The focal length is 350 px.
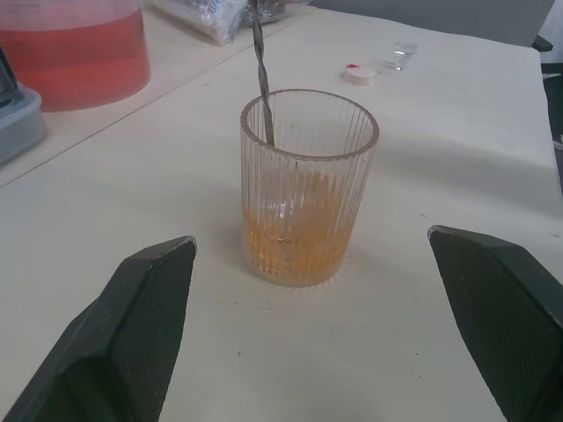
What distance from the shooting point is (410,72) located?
1.493 ft

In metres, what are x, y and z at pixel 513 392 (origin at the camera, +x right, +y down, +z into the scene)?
(0.046, 0.035, 0.067)

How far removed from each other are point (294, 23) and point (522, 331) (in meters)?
0.622

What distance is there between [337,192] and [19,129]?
257 mm

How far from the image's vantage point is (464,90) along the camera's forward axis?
1.387ft

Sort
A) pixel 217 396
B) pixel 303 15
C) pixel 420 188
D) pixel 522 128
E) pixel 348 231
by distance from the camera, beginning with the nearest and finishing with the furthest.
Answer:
pixel 217 396
pixel 348 231
pixel 420 188
pixel 522 128
pixel 303 15

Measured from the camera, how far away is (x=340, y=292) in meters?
0.202

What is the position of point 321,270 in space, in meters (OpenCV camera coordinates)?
(0.024, 0.034, 0.204)

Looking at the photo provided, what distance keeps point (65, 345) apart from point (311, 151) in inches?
6.89

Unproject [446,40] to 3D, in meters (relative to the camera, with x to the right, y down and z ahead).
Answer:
(0.272, -0.279, 0.560)

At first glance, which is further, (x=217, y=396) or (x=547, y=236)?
(x=547, y=236)

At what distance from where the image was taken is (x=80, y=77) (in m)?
0.320

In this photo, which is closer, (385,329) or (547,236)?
(385,329)

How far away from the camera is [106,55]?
32.7 centimetres

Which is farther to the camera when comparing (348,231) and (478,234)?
(348,231)

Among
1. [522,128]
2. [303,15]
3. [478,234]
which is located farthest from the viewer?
[303,15]

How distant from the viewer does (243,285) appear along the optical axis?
8.01 inches

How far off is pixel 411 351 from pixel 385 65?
0.403 m

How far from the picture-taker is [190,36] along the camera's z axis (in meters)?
0.507

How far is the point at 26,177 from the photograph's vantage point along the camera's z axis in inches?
10.42

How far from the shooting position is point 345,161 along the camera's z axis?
0.527 feet

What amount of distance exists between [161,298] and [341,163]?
0.359 ft

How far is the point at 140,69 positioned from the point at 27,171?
164 mm
